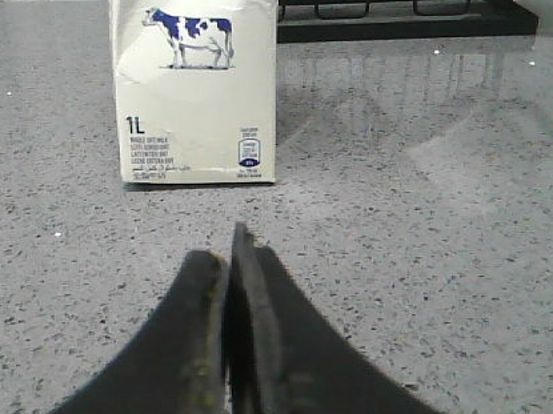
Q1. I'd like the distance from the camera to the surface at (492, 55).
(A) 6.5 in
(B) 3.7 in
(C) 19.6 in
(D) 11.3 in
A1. C

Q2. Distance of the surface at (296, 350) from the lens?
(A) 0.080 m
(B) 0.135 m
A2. A

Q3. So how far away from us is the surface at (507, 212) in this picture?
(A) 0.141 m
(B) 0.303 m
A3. B

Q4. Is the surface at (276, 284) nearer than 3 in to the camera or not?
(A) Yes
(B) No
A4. B

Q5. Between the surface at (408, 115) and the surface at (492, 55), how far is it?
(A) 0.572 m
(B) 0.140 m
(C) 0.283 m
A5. B

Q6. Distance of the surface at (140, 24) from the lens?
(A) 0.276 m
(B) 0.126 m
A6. A

